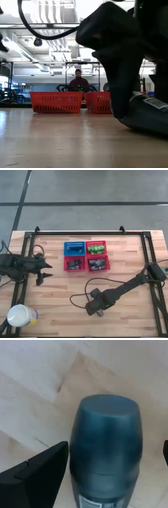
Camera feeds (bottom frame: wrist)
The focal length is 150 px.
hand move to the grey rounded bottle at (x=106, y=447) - Left 10 millimeters, then up 17 millimeters, then back 26 millimeters
